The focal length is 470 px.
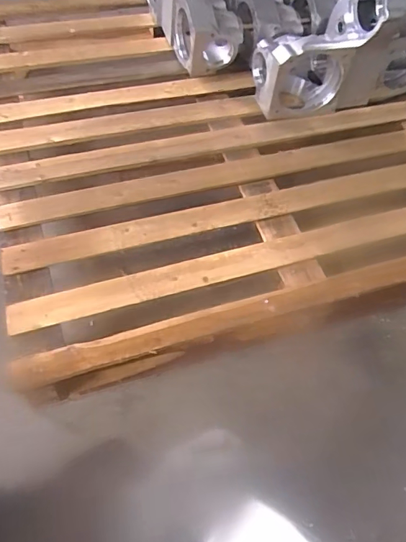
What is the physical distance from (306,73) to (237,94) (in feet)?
0.596

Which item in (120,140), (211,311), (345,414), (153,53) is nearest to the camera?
(211,311)

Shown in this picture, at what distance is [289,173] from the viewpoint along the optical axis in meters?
1.063

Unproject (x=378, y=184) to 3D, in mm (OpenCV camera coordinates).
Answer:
(408, -201, 1066)

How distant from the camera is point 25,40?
1.248 meters

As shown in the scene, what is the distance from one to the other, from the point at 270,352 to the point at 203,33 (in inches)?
29.67

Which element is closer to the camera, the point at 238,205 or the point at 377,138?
the point at 238,205

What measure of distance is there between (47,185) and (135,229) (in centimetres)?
23.0

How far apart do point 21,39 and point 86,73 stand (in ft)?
0.788

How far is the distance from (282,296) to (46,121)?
2.261ft

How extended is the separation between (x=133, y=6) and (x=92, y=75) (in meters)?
0.356

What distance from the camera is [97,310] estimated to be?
87.0cm

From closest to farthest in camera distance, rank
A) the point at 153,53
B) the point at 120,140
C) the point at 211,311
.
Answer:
the point at 211,311, the point at 120,140, the point at 153,53

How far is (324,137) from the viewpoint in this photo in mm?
1121

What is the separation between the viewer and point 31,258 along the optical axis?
2.970ft

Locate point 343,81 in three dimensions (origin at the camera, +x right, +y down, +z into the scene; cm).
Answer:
(33.7, -45.4, 108.1)

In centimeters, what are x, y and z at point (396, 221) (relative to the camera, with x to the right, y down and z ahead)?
(43.3, -11.2, 103.2)

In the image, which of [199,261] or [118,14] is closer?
[199,261]

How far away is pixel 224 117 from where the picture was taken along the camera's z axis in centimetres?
115.2

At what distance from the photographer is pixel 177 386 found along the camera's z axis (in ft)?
3.170

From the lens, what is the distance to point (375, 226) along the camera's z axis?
1.026 m

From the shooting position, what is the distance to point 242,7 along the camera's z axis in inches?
46.31

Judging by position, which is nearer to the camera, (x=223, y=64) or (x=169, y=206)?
(x=169, y=206)
